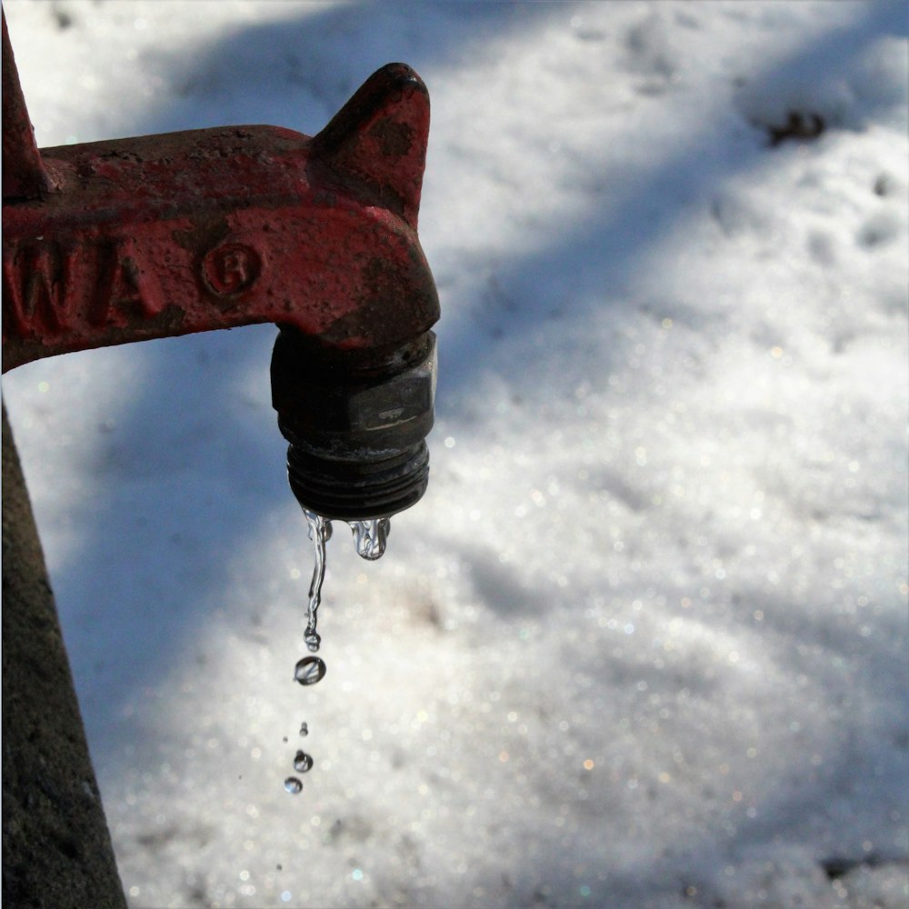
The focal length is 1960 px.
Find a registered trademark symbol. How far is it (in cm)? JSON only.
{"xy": [231, 268], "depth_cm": 34.9}
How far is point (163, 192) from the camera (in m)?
0.34
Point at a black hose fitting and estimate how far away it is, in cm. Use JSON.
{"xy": [354, 424], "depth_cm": 38.2}
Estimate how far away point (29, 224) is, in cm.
33.6
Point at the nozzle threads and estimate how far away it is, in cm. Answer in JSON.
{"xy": [358, 482], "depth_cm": 39.3}
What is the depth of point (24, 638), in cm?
48.5
